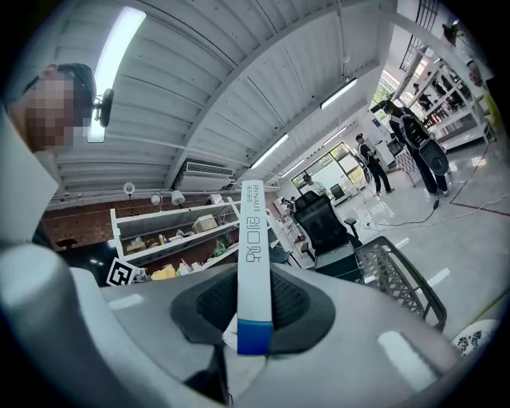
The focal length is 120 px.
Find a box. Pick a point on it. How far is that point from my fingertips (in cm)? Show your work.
Where the fingertips would meet: pixel (247, 261), depth: about 10.7 cm
Box: pixel (205, 223), depth: about 169.2 cm
Ahead = object depth - fingertip depth = 169.2 - 10.7 = 158.5 cm
Right of the fingertips: about -71.8 cm
Down from the fingertips: about 22.5 cm
Straight-line distance = sqrt(ahead^2 + right^2 + down^2) = sqrt(158.5^2 + (-71.8)^2 + 22.5^2) = 175.5 cm
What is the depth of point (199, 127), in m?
1.42
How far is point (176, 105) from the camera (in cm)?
112.6
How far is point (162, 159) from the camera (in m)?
1.73
